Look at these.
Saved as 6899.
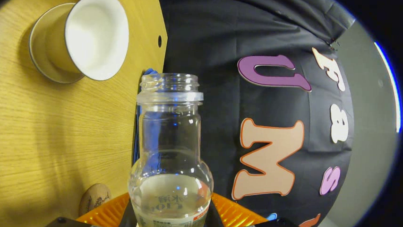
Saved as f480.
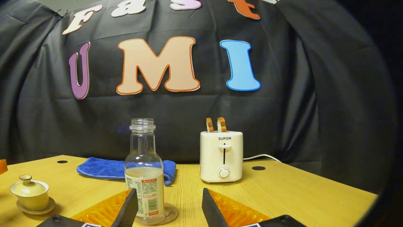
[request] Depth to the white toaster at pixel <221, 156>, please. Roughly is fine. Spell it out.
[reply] thirty-eight centimetres
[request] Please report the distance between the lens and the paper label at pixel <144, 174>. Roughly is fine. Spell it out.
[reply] seventeen centimetres
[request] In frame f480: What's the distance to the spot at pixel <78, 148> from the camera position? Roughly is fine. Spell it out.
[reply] fifty-five centimetres
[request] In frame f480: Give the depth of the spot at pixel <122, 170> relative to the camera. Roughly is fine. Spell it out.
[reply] thirty-eight centimetres
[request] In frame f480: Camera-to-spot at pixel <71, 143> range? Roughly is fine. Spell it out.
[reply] fifty-five centimetres
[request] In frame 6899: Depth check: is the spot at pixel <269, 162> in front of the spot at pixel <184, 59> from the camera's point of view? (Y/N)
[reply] Y
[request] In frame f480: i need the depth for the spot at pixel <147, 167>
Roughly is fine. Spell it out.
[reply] eighteen centimetres
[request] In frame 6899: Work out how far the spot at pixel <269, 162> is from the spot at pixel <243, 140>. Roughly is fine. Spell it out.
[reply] fifteen centimetres
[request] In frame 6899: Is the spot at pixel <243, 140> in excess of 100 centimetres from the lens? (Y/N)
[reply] N
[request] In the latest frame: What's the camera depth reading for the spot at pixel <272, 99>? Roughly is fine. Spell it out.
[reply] sixty-three centimetres
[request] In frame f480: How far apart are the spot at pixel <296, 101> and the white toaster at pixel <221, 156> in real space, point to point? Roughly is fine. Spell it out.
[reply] fifty-two centimetres
